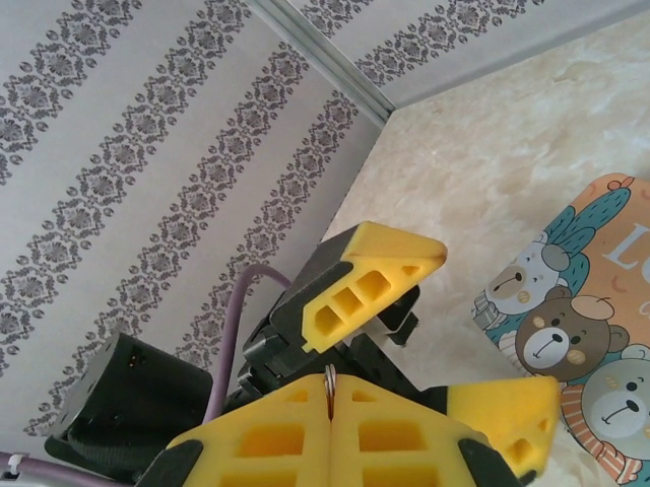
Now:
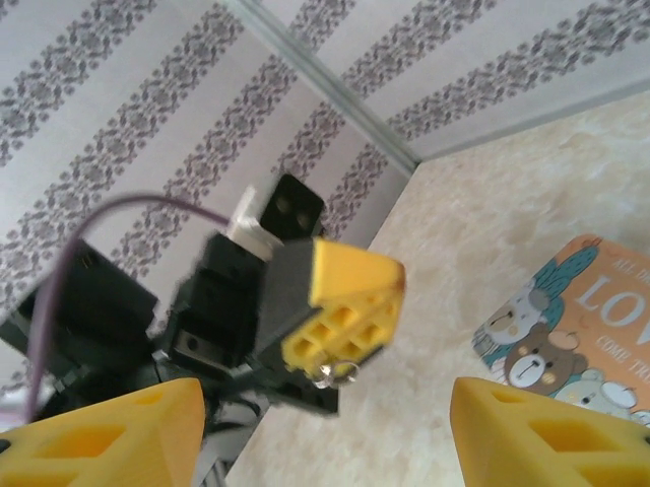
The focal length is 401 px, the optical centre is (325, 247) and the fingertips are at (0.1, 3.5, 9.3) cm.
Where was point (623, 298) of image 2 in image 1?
out of view
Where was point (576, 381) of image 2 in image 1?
[615, 361]
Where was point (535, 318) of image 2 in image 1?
[552, 280]
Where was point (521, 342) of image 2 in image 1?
[535, 311]
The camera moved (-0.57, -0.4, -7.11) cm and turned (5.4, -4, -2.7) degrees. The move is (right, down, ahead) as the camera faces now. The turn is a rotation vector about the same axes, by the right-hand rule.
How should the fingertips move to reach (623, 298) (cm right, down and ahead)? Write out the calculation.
Same point in image 1: out of view, so can't triangulate
Depth: about 25.6 cm
Right of the camera: about 19.3 cm
Down from the camera: about 3.3 cm
From the fingertips = (right, down, depth) - fingertips = (19.3, 3.3, 25.6) - (0.1, 3.5, 9.3) = (19.2, -0.2, 16.3) cm
Is that point where the fingertips would close? no
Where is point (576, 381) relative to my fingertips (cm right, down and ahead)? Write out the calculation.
Same point in image 1: (615, 361)
Lens distortion: small
Corrected for the turn = (615, 361) rotated by (-5.4, 4, 2.7) degrees = (664, 427)
Shift in x = 664 - 576 = 88 px
Pixels from centre = 664 - 325 = 339 px
Depth = (focal length * move right - pixels from centre * move ahead) / shift = (401 * (-0.57) - 339 * (-7.11)) / 88 = (-228.57 - (-2410.29)) / 88 = 2181.72 / 88 = 24.8 cm
Right of the camera: about 15.8 cm
Down from the camera: about 8.4 cm
From the fingertips = (right, down, depth) - fingertips = (15.8, 8.4, 24.8) - (0.1, 3.5, 9.3) = (15.7, 4.9, 15.5) cm
Is that point where the fingertips would close? no
